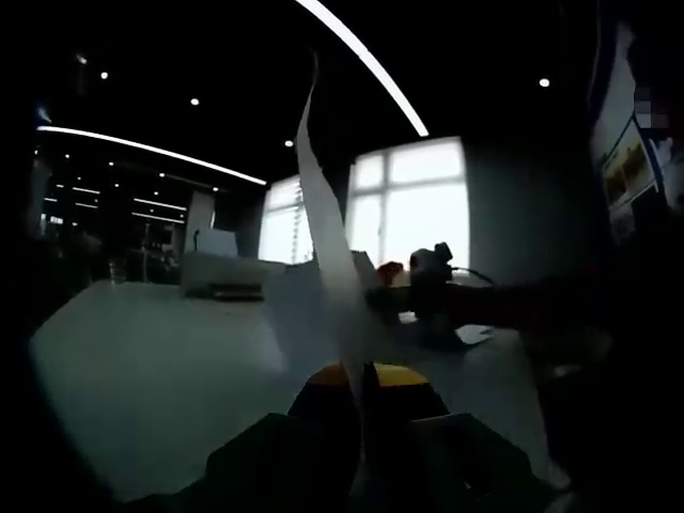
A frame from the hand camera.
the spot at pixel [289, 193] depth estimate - 4174 mm
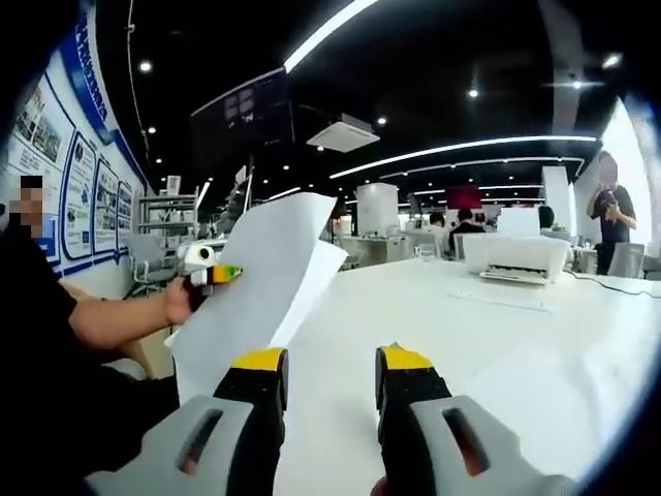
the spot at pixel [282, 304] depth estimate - 226 mm
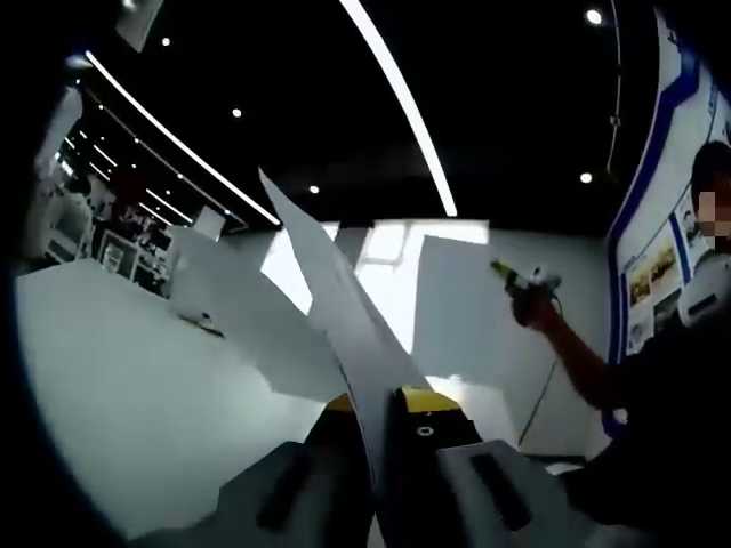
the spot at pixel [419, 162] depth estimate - 2480 mm
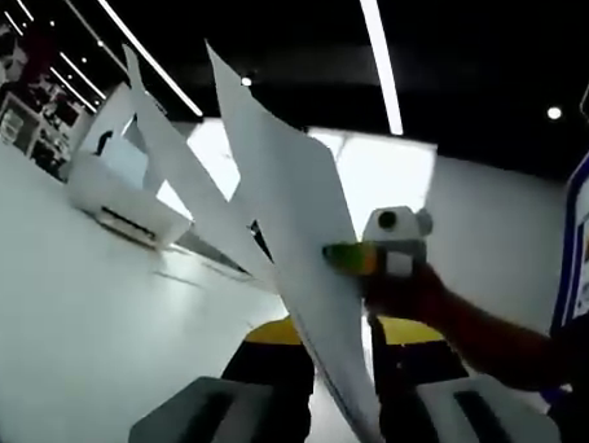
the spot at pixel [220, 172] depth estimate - 3873 mm
